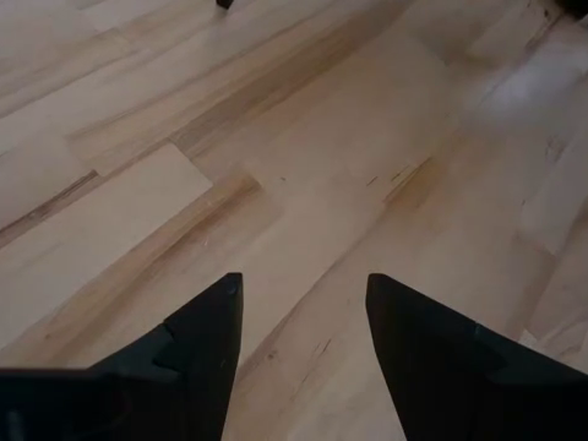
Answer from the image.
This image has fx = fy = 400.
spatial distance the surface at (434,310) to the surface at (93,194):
213 mm
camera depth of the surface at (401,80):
361 mm
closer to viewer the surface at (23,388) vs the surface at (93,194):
the surface at (23,388)
